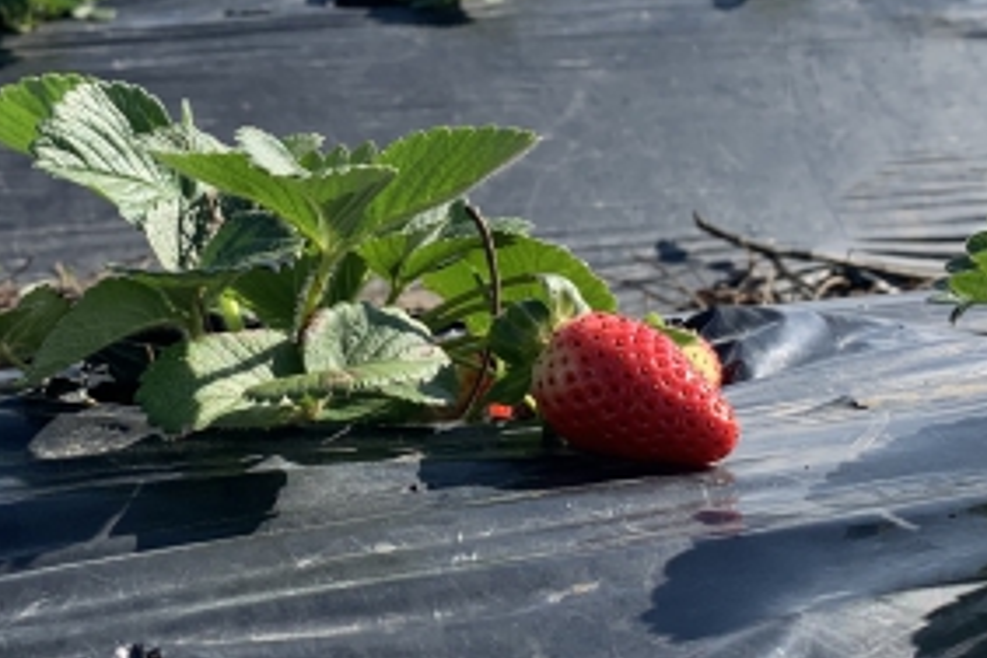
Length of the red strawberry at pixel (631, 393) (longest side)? 0.044 m
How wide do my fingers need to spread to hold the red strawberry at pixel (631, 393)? 0.029 m
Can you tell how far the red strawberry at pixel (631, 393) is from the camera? 0.422 m
